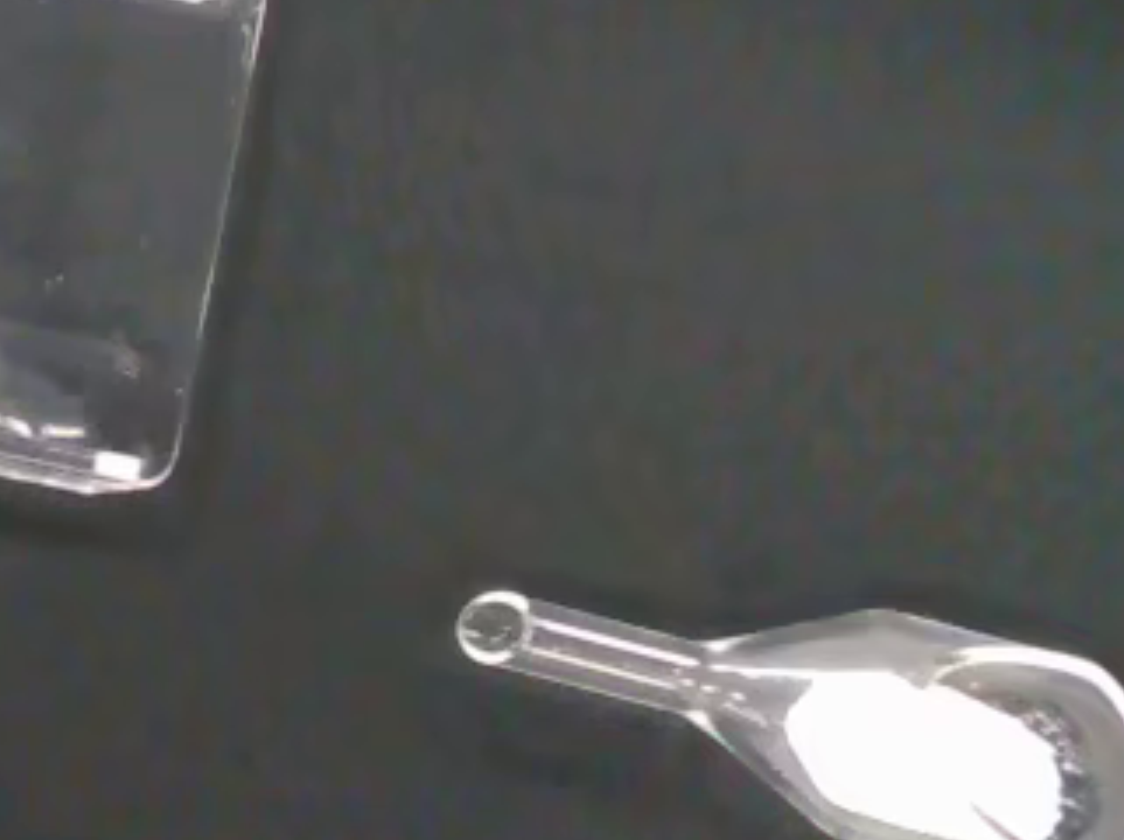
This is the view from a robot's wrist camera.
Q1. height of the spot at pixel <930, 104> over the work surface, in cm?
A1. It's 0.0 cm up.

